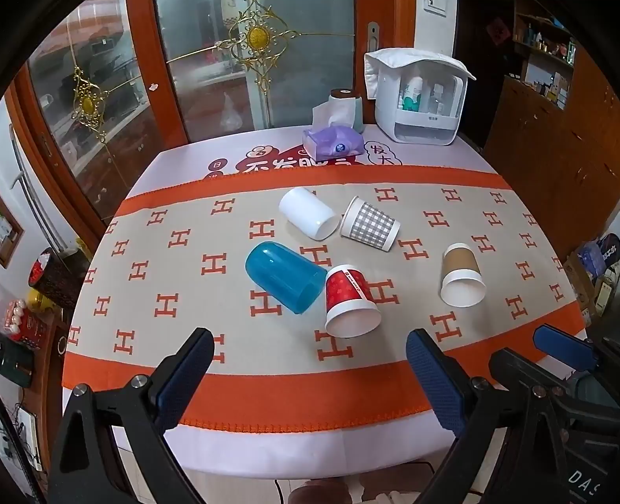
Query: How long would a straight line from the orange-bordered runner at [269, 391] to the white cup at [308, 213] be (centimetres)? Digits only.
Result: 26.6
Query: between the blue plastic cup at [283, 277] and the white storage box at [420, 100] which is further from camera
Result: white storage box
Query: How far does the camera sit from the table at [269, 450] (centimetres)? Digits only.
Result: 21.2
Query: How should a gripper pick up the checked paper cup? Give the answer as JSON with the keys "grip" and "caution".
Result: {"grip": "close the jaws gently around the middle of the cup", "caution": "squeezing hard could crush the paper wall"}
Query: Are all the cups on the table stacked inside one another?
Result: No, they lie separately.
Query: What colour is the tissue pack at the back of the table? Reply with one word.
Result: Purple
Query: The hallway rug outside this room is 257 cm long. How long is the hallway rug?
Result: The hallway rug is 257 cm long.
